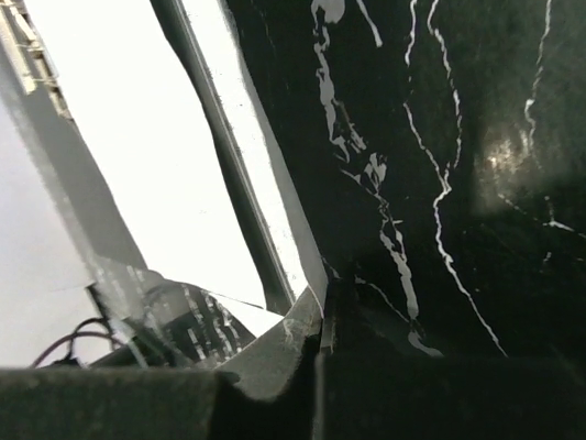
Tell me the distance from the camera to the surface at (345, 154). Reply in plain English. Looks like 12.3 cm.
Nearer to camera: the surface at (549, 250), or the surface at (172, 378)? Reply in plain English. It's the surface at (172, 378).
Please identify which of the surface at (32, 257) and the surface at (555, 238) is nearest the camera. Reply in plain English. The surface at (555, 238) sits closer.
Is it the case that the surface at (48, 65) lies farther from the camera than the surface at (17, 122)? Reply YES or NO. NO
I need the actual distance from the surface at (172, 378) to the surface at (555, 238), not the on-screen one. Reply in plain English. Around 7.3 cm.
